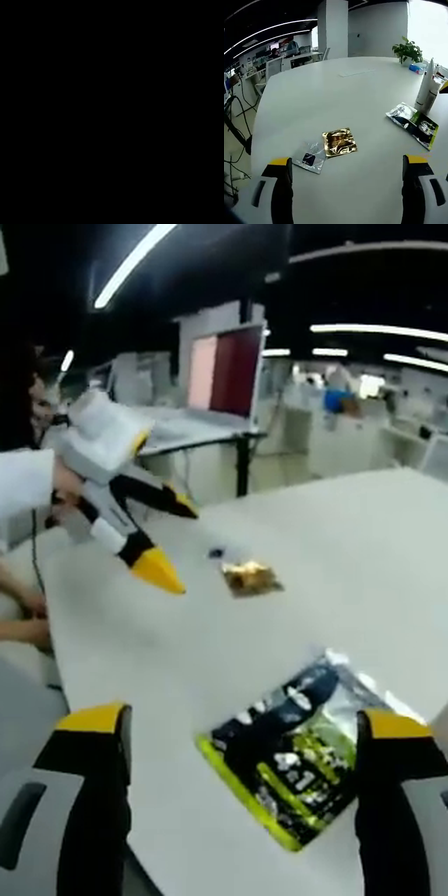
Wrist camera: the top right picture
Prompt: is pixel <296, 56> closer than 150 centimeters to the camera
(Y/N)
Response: N

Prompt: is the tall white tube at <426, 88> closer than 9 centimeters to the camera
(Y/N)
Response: N

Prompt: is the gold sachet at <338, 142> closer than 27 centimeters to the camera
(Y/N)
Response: Y

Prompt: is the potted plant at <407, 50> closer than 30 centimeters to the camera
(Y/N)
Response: N

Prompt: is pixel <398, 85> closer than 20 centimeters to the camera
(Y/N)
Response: N

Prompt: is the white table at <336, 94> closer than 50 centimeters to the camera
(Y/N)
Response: Y

